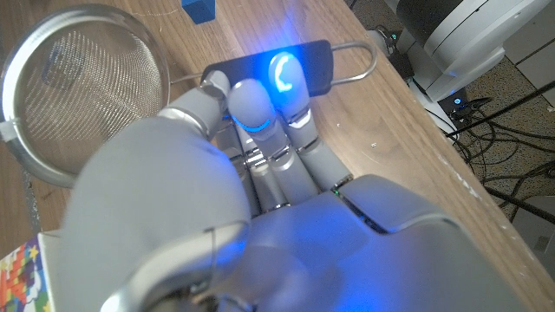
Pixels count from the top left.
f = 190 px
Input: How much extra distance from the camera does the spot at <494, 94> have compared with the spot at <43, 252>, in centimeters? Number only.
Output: 65.0
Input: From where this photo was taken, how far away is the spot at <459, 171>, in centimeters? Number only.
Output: 15.0
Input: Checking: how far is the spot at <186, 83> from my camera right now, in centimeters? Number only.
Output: 22.8
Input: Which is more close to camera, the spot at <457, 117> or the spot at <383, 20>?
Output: spot at <457, 117>
